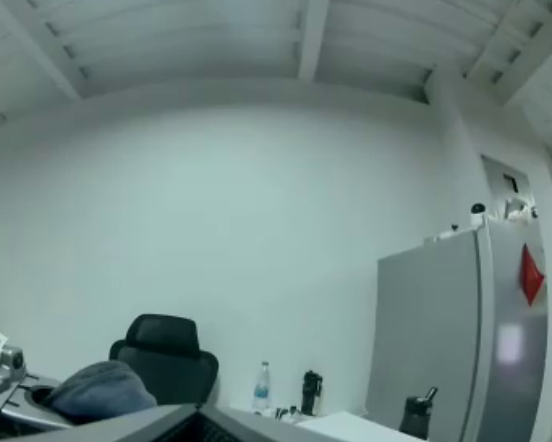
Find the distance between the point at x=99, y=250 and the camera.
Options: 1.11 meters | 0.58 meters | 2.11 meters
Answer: 1.11 meters
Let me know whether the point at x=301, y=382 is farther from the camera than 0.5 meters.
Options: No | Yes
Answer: Yes
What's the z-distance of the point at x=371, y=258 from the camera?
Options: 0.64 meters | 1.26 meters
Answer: 1.26 meters
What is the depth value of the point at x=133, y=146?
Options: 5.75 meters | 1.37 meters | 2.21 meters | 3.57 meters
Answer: 1.37 meters
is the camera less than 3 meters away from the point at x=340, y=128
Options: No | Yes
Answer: Yes
